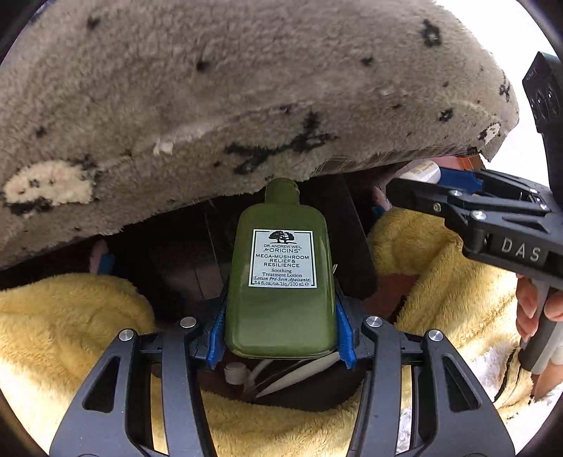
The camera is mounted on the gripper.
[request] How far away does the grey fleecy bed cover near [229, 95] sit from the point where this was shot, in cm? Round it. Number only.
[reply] 10
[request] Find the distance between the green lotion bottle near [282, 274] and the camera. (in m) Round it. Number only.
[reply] 0.09
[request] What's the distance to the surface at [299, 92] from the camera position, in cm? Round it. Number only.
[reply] 11
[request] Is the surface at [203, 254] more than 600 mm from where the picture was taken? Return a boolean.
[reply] False
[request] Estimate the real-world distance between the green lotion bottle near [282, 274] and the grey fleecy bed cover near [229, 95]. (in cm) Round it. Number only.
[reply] 10
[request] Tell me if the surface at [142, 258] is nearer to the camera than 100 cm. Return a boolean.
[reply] True
